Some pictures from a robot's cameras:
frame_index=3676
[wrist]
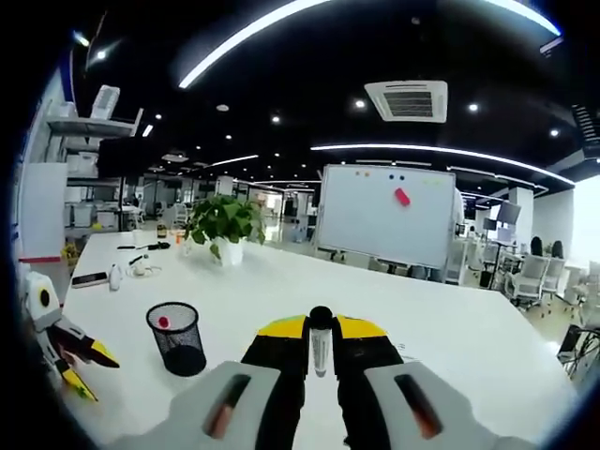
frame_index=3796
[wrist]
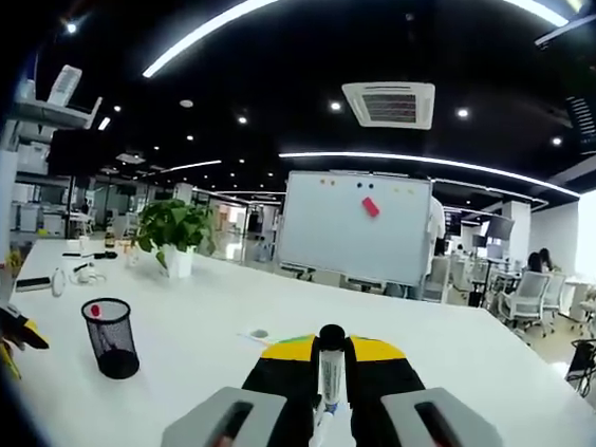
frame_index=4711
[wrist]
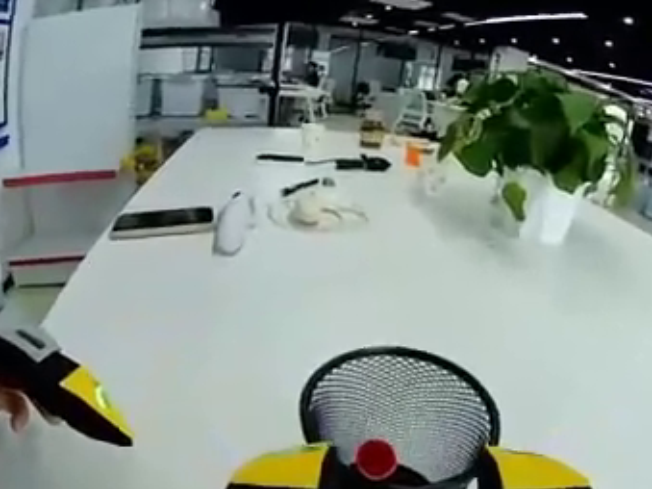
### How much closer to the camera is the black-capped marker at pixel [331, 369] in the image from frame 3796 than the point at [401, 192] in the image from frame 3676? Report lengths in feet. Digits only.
3.4

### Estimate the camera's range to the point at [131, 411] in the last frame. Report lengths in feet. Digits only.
0.9

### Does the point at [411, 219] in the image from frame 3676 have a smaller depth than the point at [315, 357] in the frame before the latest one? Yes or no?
No.

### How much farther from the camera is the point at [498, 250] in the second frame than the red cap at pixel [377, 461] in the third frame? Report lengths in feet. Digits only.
7.6

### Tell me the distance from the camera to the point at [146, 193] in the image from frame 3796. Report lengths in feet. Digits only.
15.0

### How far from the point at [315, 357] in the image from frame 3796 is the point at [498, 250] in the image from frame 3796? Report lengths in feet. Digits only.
13.0

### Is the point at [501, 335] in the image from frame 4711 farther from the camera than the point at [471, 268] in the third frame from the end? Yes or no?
No.

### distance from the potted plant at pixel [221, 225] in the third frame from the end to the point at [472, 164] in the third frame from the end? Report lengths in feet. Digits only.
17.2

